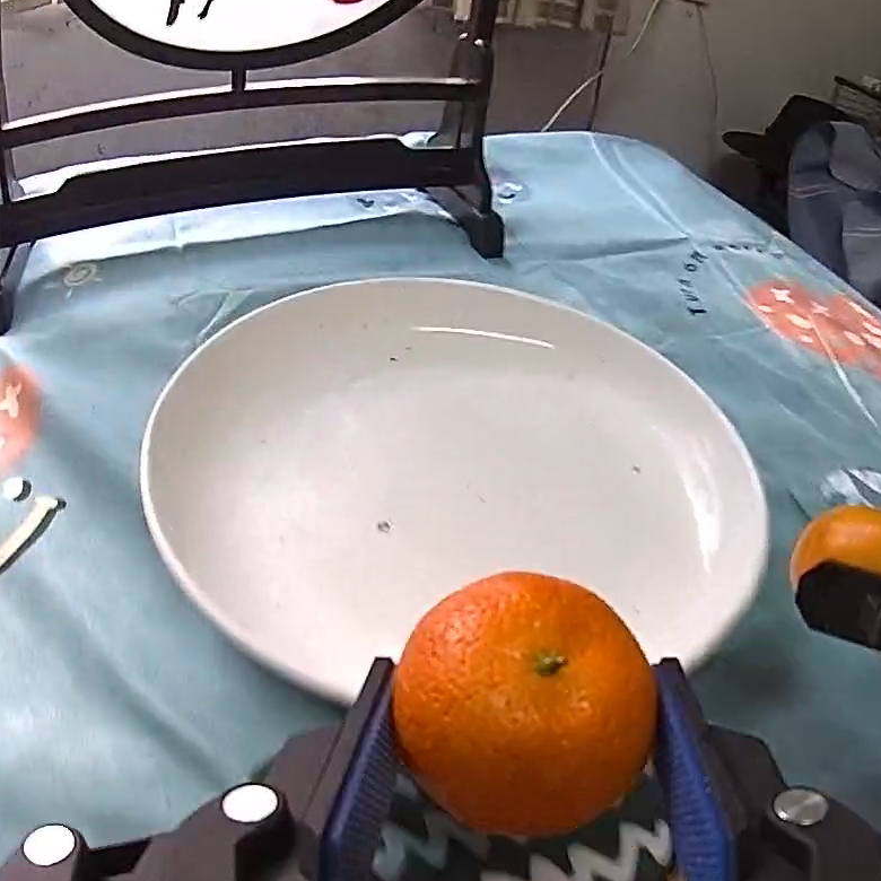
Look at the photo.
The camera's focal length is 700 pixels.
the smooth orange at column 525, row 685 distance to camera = 10.0 cm
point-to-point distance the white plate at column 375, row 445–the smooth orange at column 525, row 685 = 22.0 cm
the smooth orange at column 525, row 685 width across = 4.1 cm
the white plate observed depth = 30.4 cm
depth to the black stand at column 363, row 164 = 45.1 cm
